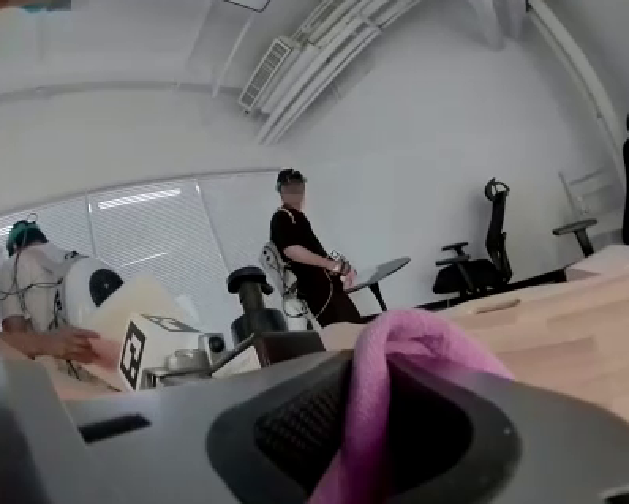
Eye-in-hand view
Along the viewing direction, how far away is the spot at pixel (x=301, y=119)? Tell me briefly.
Looking through the camera, the spot at pixel (x=301, y=119) is about 3.01 metres away.
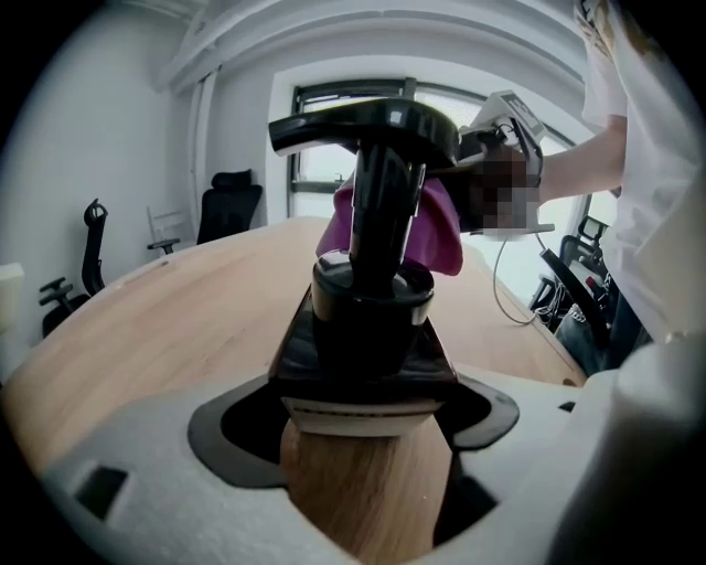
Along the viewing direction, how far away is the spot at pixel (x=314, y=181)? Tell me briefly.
Looking through the camera, the spot at pixel (x=314, y=181) is about 1.21 metres away.
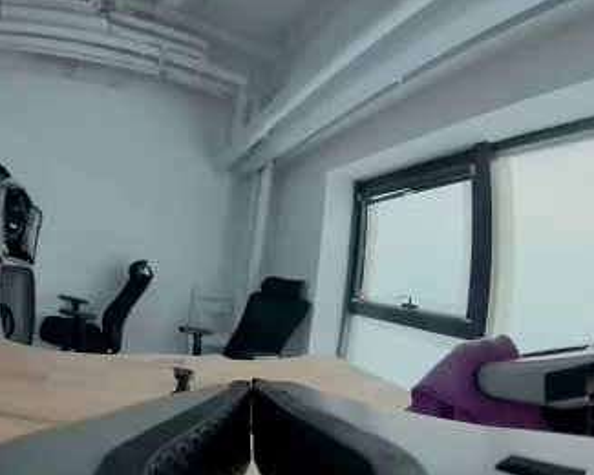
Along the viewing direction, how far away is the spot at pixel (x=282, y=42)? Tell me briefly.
Looking through the camera, the spot at pixel (x=282, y=42) is about 2.41 metres away.
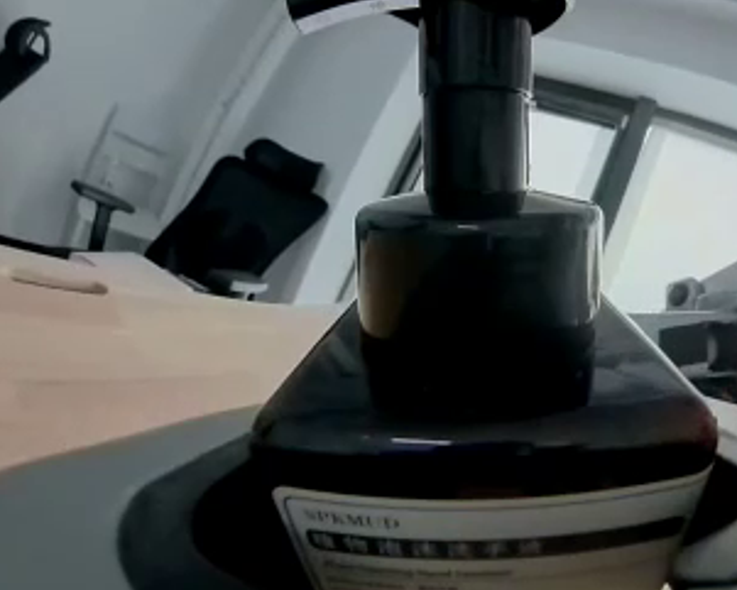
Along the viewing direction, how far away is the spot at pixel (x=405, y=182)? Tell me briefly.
Looking through the camera, the spot at pixel (x=405, y=182) is about 1.64 metres away.
